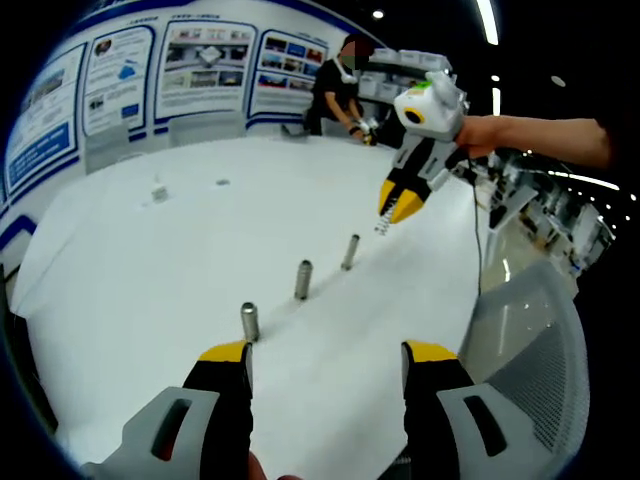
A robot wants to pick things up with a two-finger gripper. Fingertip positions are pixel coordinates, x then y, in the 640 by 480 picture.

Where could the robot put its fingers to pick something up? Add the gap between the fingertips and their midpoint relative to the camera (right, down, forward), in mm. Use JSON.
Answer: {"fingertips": [[233, 321], [268, 328]], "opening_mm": 36, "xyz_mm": [-70, 78, 187]}

